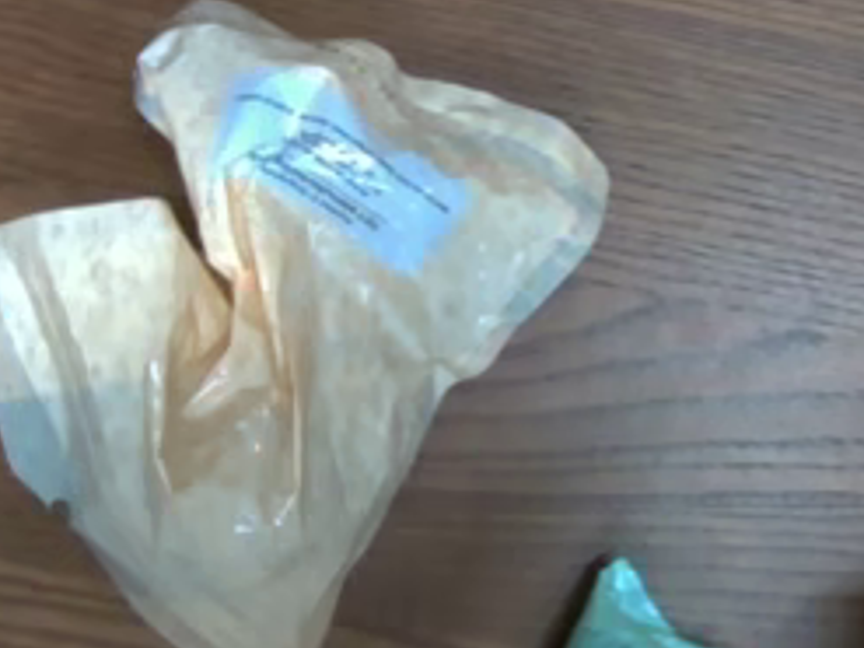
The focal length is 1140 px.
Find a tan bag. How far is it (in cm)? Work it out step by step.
Location: (215, 390)
Edge pixels: (77, 530), (394, 64)
Apparent span = sqrt((394 - 77)**2 + (530 - 64)**2) = 564 px
True span ~ 16.1 cm
Distance = focal length * true span / apparent span = 1140 * 16.1 / 564 = 32.5 cm
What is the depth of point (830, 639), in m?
0.382
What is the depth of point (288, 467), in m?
0.322
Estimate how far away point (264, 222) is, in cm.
30.5
